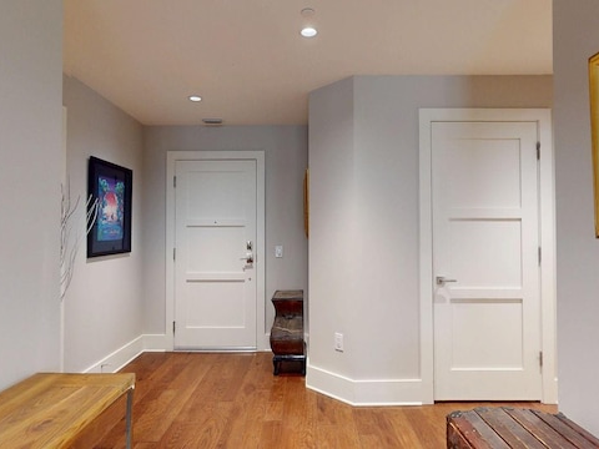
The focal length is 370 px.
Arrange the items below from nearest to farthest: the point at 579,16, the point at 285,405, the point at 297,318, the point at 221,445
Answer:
the point at 579,16, the point at 221,445, the point at 285,405, the point at 297,318

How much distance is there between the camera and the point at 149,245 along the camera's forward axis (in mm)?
4047

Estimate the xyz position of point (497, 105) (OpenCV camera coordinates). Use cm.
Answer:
(147, -89, 276)

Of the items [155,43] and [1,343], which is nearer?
[1,343]

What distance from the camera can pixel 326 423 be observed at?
246cm

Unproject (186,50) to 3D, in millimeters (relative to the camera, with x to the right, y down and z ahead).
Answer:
(-712, -1099, 2365)

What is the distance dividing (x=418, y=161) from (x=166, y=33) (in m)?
1.86

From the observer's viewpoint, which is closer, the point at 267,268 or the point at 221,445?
the point at 221,445

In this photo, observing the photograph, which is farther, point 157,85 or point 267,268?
point 267,268

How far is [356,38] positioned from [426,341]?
2.10 m

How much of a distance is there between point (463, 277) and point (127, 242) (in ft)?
9.88

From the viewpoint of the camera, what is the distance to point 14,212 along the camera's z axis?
1.34 meters

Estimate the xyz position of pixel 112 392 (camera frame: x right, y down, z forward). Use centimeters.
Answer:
(-63, 57, 127)

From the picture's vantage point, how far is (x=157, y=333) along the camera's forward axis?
402cm

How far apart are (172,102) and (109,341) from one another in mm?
2183

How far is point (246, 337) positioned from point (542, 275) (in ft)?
9.20

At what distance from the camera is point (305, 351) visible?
11.1 feet

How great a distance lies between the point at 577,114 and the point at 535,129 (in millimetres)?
1852

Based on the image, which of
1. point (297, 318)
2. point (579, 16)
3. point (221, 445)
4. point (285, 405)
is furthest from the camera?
point (297, 318)

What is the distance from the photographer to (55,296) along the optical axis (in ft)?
5.18

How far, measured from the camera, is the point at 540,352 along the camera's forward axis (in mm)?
2718

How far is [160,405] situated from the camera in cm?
271

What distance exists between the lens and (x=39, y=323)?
4.80 feet
